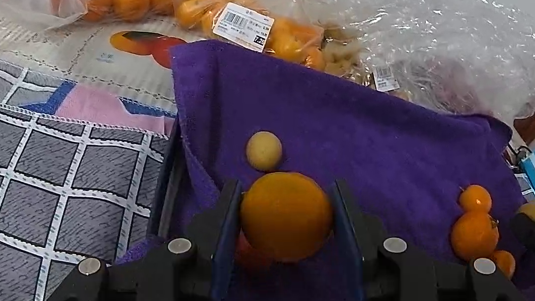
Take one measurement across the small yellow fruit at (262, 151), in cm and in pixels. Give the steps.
Physical size ≈ 2.3 cm
Edge pixels: (245, 151), (282, 151)
Size in pixels = 282 − 245 = 37 px
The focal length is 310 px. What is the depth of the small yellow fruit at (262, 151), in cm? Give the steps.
Distance = focal length × physical size / size in pixels = 310 × 2.3 / 37 = 19.3 cm
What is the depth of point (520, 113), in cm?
43.2
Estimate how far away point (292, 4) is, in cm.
30.2
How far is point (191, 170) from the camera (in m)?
0.155
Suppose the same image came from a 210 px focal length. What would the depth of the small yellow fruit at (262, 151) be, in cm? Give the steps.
Distance = focal length × physical size / size in pixels = 210 × 2.3 / 37 = 13.1 cm
